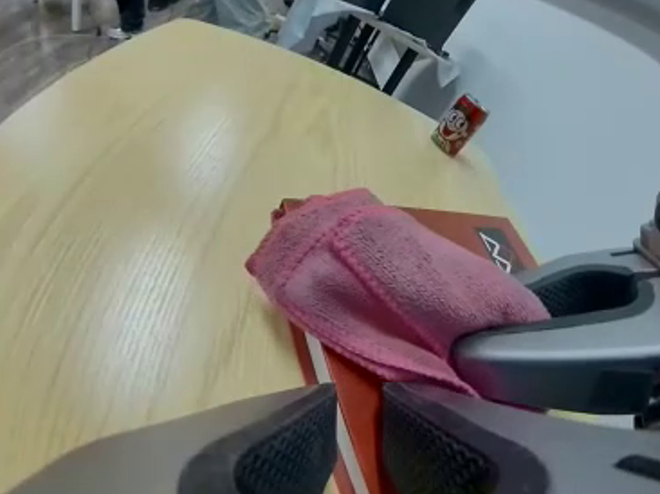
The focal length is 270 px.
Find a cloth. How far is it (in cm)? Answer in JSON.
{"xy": [352, 269], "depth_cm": 10.2}
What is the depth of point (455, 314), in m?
0.099
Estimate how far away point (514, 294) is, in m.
0.103
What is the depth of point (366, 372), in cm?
11.2
